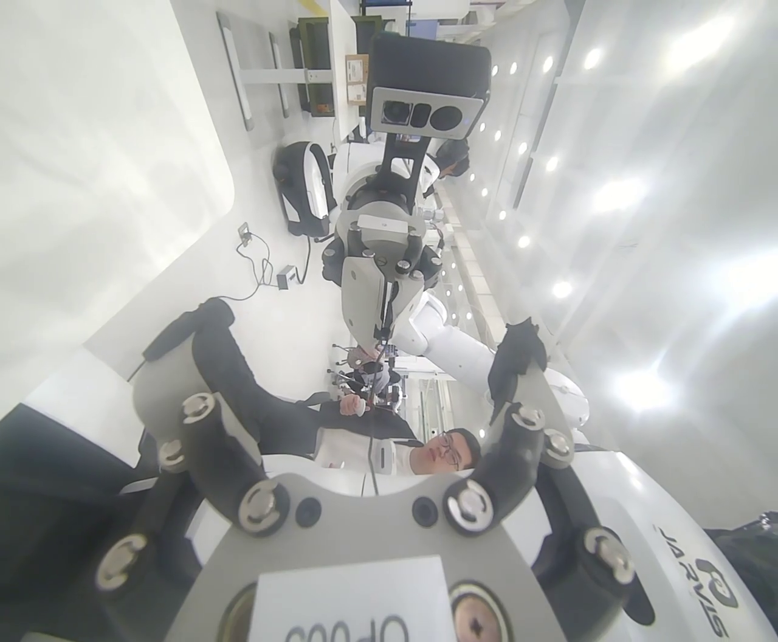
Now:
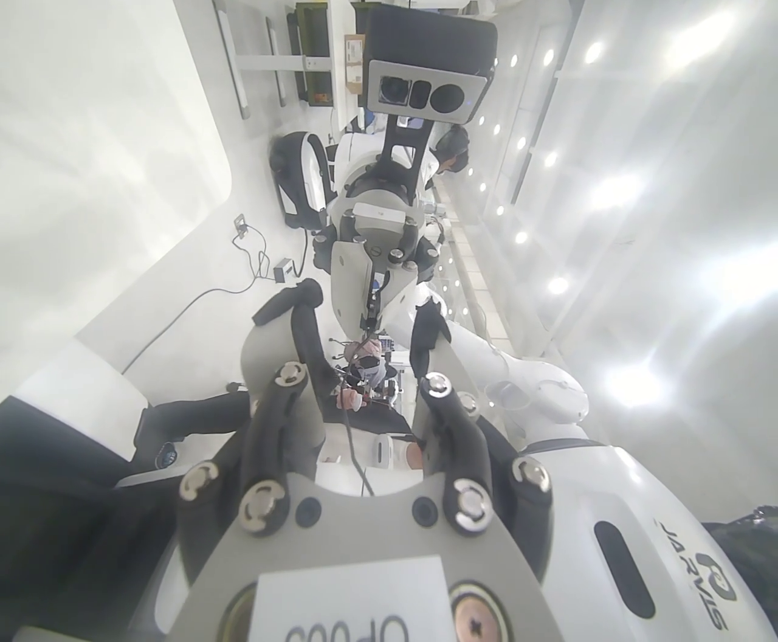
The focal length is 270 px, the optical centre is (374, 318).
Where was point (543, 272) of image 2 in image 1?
[547, 275]
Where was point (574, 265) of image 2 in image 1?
[577, 269]
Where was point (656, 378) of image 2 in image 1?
[664, 382]
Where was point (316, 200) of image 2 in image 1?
[319, 208]
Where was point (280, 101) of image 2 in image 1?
[283, 113]
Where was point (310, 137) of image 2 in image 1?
[312, 147]
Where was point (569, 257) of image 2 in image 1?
[573, 260]
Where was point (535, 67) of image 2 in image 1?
[535, 73]
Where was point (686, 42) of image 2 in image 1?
[685, 47]
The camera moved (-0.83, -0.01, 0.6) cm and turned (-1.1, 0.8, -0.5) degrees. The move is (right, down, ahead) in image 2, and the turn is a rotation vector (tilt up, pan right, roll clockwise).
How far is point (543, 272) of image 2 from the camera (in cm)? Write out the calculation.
In image 1: (547, 275)
Lens distortion: small
Without the rotation = (547, 275) rotated by (1.1, -0.8, 0.5) degrees = (543, 272)
Shift in x = 543 − 543 = 0 px, too small to triangulate
Depth ≈ 474.7 cm
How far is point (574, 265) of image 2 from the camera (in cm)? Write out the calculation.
In image 1: (577, 269)
Lens distortion: small
Without the rotation = (577, 269) rotated by (1.1, -0.8, 0.5) degrees = (572, 266)
Shift in x = 572 − 574 = -2 px, too small to triangulate
Depth ≈ 422.4 cm
